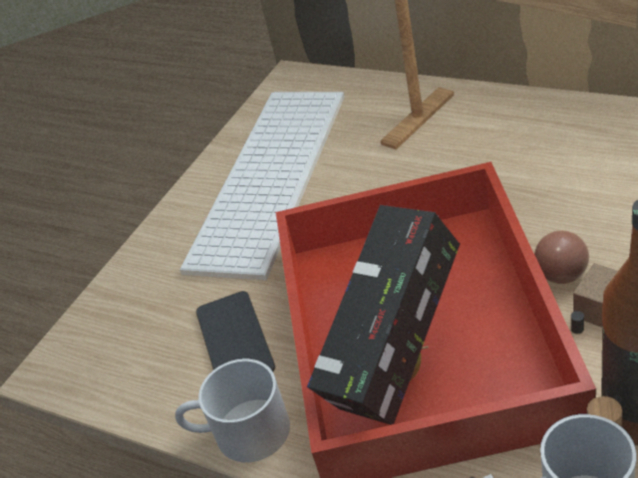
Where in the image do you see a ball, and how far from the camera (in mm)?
[562,256], 1121 mm

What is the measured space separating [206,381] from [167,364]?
150 millimetres

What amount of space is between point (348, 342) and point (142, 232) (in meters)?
0.531

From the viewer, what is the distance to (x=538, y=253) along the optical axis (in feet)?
3.746

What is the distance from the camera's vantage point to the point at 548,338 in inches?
42.34

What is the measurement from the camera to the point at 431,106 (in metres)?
1.482

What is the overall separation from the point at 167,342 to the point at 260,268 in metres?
0.161

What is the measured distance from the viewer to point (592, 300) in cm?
108.0

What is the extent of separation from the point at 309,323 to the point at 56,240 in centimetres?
172.4

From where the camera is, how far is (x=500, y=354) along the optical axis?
109.8 cm

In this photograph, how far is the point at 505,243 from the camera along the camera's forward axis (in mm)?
1215

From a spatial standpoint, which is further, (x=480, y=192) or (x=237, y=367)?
(x=480, y=192)

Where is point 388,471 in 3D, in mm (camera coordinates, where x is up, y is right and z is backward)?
(-250, 75, -997)

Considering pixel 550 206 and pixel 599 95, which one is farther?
pixel 599 95

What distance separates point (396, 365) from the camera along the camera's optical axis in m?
0.983

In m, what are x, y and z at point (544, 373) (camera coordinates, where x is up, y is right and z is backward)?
(-0.155, 0.259, -1.065)

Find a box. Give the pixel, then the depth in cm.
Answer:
(385, 314), 97.4 cm

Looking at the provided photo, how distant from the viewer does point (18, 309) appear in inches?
100.09

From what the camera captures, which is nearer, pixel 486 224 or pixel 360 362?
pixel 360 362
